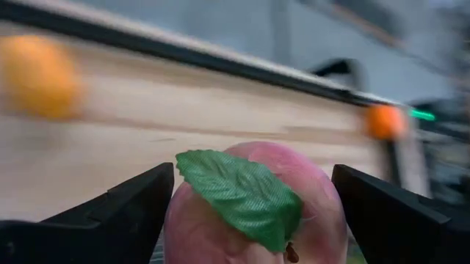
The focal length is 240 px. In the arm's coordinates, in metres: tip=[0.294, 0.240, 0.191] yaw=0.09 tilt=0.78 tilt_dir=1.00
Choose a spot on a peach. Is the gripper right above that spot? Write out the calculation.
Peach: at (256, 202)
Going straight down, the gripper lands at: (258, 175)
Offset right in the image ≈ -0.021 m
Offset up in the image ≈ -0.010 m
Image right, in the arm's axes = (cos(yaw), sin(yaw)) = (cos(0.09), sin(0.09)) = (0.996, 0.090)
Image up, in the arm's axes = (-sin(yaw), cos(yaw)) = (-0.090, 0.996)
Move = offset right × image right + offset up × image up = -0.021 × (0.996, 0.090) + (-0.010) × (-0.090, 0.996) = (-0.020, -0.012) m
New position = tip + move = (0.294, 0.240) + (-0.020, -0.012) = (0.274, 0.228) m
Length of the move = √((-0.020)² + (-0.012)²) = 0.023 m
Lined up (within 0.02 m)? 0.023 ≥ 0.02, so no
